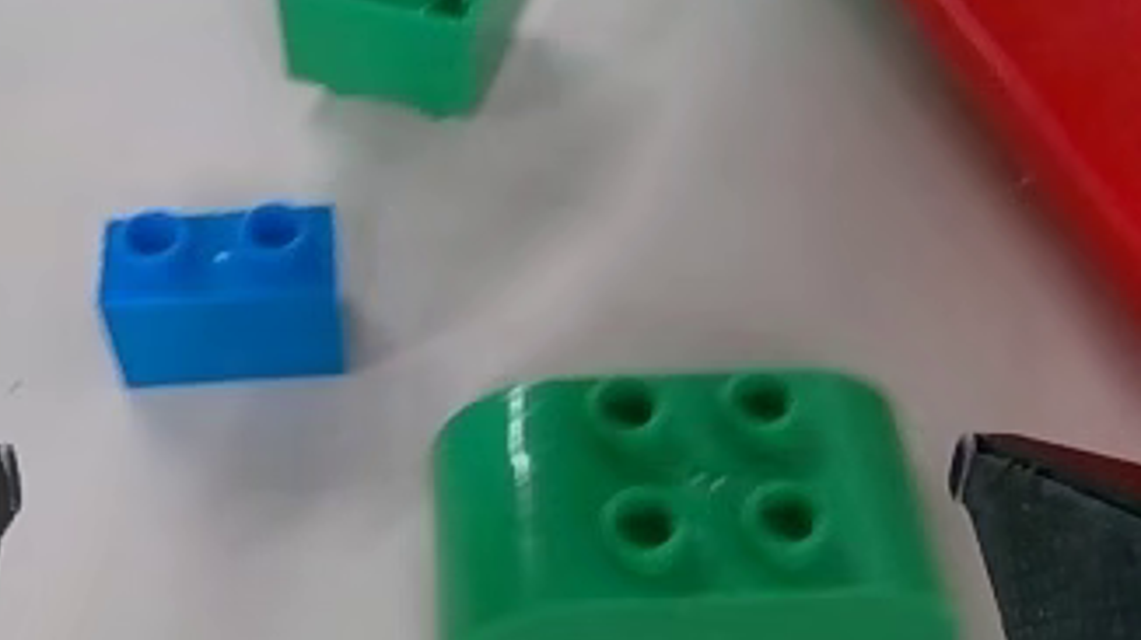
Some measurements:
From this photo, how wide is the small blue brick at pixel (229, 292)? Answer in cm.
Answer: 3.2 cm
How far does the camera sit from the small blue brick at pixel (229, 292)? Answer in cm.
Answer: 18.5 cm
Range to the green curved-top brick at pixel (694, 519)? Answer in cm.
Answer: 16.2 cm
